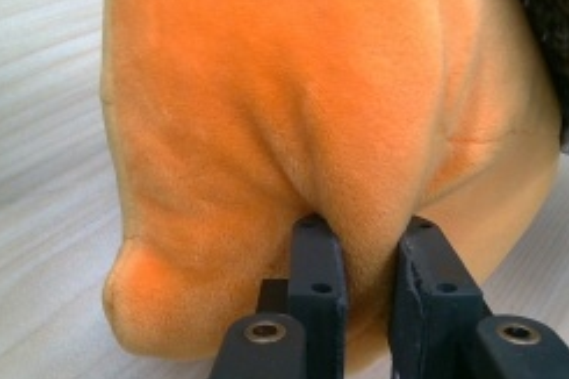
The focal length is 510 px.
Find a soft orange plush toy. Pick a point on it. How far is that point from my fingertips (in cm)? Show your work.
Where the fingertips would meet: at (361, 263), depth ≈ 11.4 cm
Soft orange plush toy: at (326, 84), depth ≈ 9.7 cm
Ahead = object depth - fingertip depth = 9.7 - 11.4 = -1.7 cm
Right of the fingertips ≈ -0.8 cm
Down from the fingertips ≈ -3.5 cm
Distance = sqrt(ahead^2 + right^2 + down^2) = sqrt((-1.7)^2 + (-0.8)^2 + (-3.5)^2) = 4.0 cm
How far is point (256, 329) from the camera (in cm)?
7.0
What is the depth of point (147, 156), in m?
0.10
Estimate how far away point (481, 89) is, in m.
0.10
